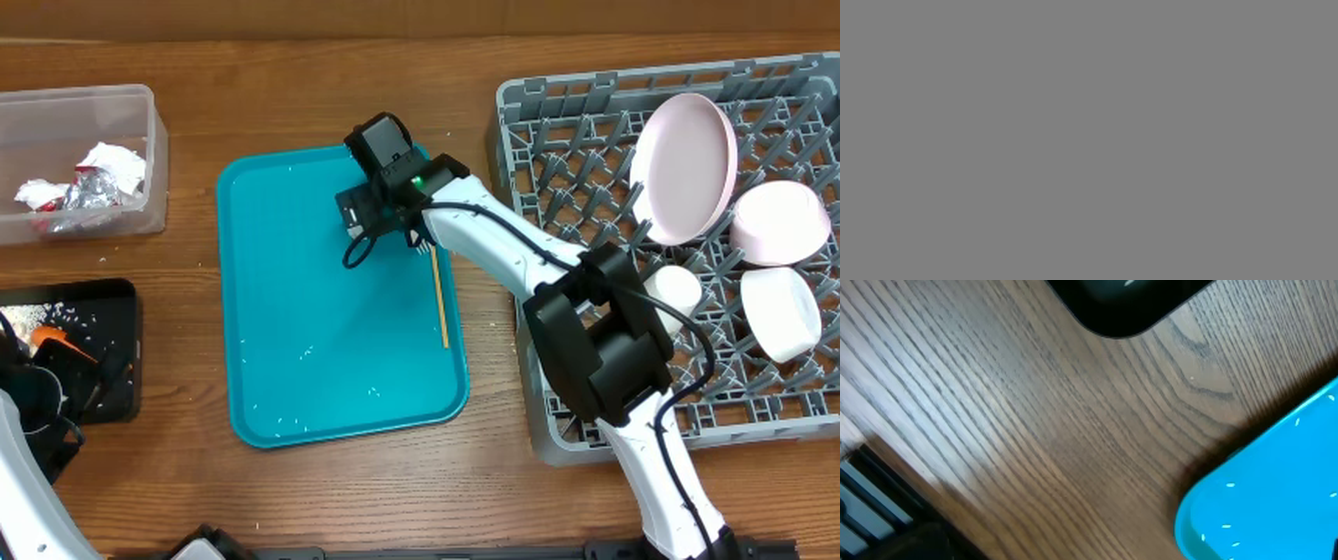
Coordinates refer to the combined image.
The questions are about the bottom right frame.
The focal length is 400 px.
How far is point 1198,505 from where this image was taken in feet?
0.91

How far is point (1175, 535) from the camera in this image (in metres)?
0.27

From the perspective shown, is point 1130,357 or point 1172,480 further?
point 1172,480

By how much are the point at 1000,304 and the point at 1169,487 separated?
16.0 centimetres

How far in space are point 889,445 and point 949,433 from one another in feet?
0.12

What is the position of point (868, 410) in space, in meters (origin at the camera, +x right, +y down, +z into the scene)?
(-0.125, -0.006, 0.248)

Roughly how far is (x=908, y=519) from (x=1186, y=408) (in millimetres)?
181

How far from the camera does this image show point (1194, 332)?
0.23 m

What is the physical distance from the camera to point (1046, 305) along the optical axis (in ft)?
0.73

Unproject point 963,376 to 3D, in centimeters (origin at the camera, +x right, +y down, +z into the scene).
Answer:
(-7.0, -2.5, 24.0)

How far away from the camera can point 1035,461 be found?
0.27m

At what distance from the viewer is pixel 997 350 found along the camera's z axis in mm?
233

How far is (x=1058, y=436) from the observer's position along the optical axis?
0.26 m

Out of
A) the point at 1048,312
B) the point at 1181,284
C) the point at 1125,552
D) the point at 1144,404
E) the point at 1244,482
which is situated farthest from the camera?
the point at 1125,552

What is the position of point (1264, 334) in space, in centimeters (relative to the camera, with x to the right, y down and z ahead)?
(10.6, -5.2, 23.0)

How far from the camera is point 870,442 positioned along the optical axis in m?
0.26

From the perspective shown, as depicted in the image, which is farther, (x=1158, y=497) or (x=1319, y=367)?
(x=1158, y=497)

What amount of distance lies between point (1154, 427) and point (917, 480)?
0.501ft

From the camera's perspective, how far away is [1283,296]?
220mm

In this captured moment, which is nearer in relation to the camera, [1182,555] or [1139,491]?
[1139,491]

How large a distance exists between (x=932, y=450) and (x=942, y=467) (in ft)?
0.04

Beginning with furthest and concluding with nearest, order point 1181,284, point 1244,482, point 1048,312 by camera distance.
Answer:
point 1244,482 > point 1048,312 > point 1181,284

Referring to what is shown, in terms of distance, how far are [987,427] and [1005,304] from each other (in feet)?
0.25
